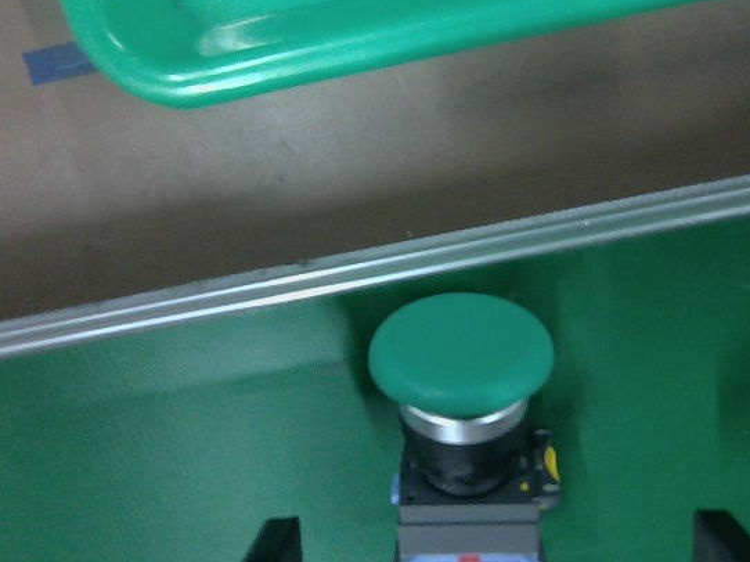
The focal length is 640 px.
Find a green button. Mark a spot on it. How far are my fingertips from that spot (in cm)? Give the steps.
Where the fingertips would meet: pixel (492, 528), depth ~ 16.0 cm
Green button: pixel (453, 355), depth ~ 14.3 cm
Ahead = object depth - fingertip depth = 14.3 - 16.0 = -1.7 cm
Right of the fingertips ~ -1.0 cm
Down from the fingertips ~ -4.5 cm
Total distance = sqrt(ahead**2 + right**2 + down**2) = sqrt((-1.7)**2 + (-1.0)**2 + (-4.5)**2) = 4.9 cm
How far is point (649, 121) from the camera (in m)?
0.20
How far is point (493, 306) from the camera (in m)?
0.15
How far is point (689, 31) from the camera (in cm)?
19.3
